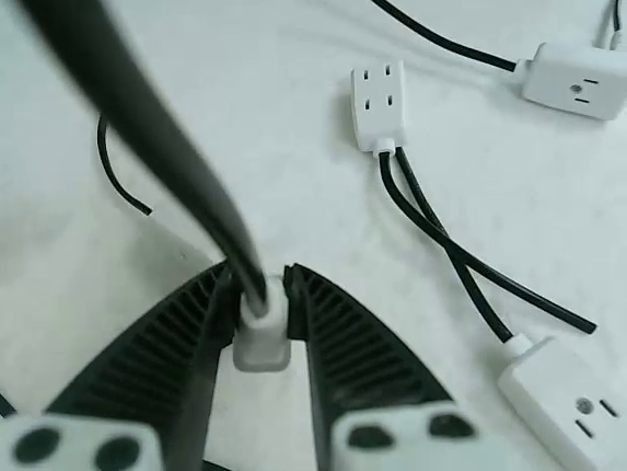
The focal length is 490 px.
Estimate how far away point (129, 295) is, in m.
0.233
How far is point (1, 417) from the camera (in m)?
0.207
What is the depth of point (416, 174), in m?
0.256
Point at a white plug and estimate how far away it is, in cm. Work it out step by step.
Position in the image: (378, 84)
Endpoints: (352, 107), (404, 107)
Apparent span = 404 - 352 = 52 px
Real span ≈ 2.6 cm
Depth = focal length · real span / apparent span = 490 · 2.6 / 52 = 24.5 cm
